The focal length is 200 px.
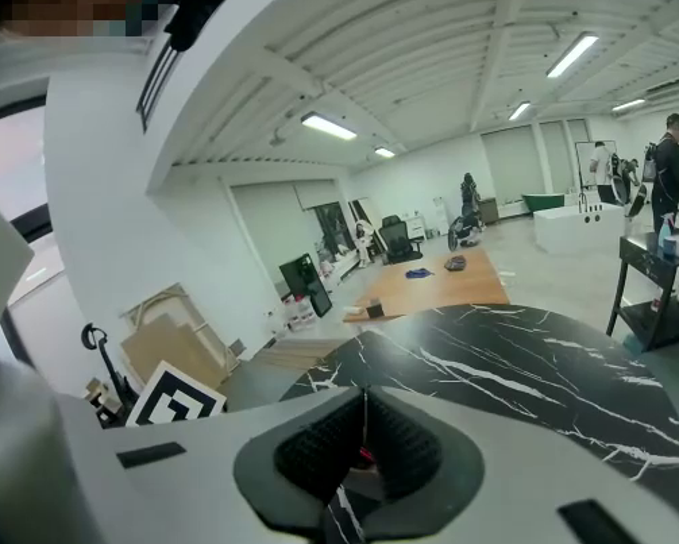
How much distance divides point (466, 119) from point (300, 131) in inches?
152.56

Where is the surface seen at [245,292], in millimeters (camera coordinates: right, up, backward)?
(-1446, -294, -3019)

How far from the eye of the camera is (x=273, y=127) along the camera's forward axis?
2538mm

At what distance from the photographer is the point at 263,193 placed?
3.792m

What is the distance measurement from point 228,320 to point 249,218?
176.5cm

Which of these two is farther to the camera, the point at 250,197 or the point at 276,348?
the point at 250,197

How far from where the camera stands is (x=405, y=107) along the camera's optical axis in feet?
9.628

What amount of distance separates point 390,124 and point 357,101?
143.7cm

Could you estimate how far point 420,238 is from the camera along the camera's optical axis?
18.835 feet

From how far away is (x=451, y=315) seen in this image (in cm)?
53.0

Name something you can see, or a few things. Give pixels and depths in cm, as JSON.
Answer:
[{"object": "wooden table", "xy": [435, 282], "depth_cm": 135.6}]

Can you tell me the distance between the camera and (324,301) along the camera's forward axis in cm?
368.8

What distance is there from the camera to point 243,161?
324.3 centimetres

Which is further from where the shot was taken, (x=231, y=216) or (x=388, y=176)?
(x=388, y=176)

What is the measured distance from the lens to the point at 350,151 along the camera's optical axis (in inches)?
183.15

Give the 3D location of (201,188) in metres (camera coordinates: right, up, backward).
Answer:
(-2.034, 1.233, -2.678)

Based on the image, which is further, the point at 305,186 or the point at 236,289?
the point at 305,186

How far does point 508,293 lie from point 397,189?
4509mm
